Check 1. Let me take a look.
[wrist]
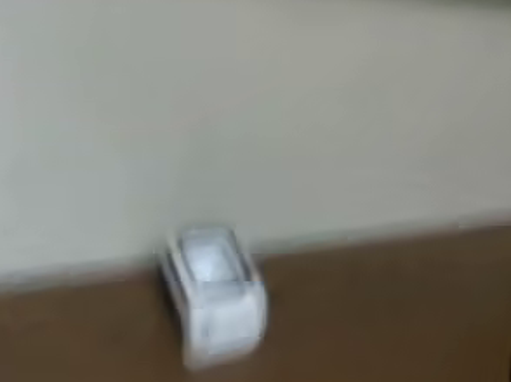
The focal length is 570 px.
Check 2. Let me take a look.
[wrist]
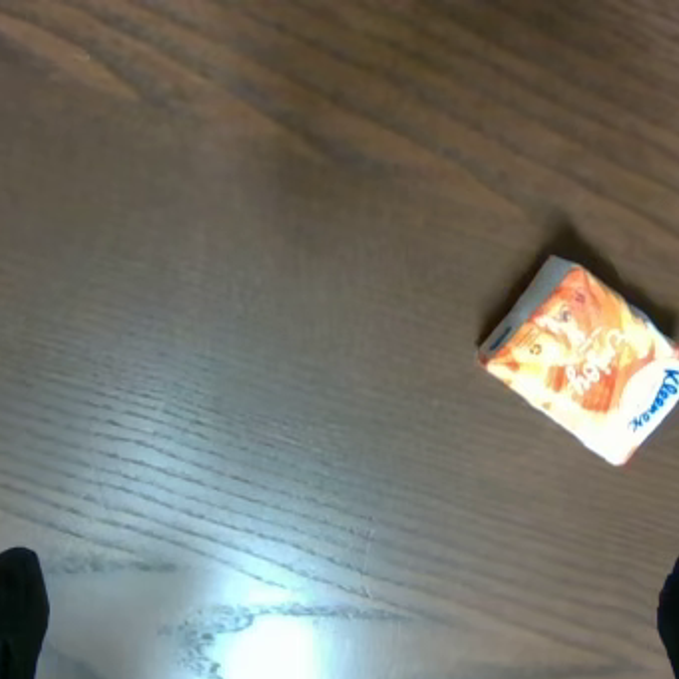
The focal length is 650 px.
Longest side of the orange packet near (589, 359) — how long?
Approx. 7.4 cm
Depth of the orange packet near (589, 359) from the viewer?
Approx. 24.7 cm
